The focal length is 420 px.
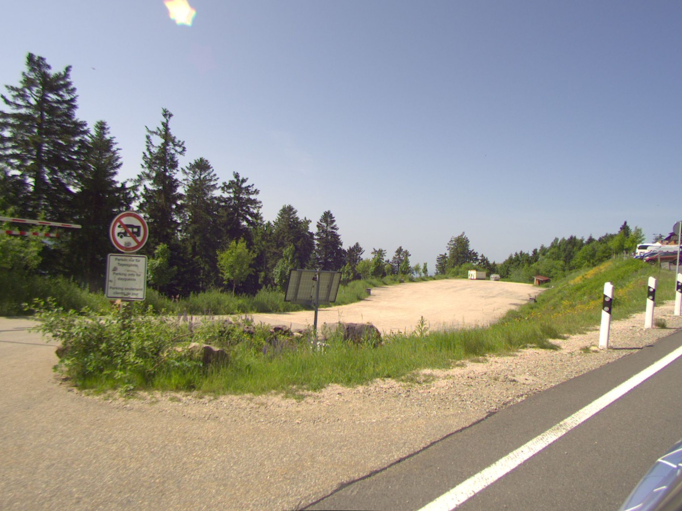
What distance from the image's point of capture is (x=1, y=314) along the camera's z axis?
13305 mm

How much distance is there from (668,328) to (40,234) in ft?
59.3

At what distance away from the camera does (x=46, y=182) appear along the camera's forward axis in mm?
39879

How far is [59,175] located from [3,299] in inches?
1207

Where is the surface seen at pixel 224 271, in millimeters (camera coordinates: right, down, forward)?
(-8507, 1102, 30850)

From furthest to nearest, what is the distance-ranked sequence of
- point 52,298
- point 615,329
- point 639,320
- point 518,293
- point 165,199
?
point 518,293 > point 165,199 > point 639,320 > point 615,329 > point 52,298

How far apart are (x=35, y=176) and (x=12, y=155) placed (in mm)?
2413

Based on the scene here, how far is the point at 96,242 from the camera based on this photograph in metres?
43.5

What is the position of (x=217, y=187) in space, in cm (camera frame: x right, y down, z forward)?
(-1925, -1018, 6548)

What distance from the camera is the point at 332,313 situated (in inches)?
1377

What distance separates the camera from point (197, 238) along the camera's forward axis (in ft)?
206

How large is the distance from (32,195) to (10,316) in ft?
104

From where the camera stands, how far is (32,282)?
50.9 ft

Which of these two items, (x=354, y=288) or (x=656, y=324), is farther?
(x=354, y=288)

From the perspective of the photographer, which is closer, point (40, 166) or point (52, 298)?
point (52, 298)

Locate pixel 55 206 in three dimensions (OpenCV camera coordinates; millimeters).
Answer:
(-26046, -4269, 37947)

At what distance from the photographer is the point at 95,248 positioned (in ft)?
140

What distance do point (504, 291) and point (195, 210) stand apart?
2195 inches

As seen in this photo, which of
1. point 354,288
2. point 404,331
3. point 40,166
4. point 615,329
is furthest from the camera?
point 354,288

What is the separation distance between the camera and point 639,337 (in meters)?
7.91

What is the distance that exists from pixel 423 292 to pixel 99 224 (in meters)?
46.5

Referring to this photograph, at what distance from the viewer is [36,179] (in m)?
39.5

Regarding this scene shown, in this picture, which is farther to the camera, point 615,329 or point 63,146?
point 63,146
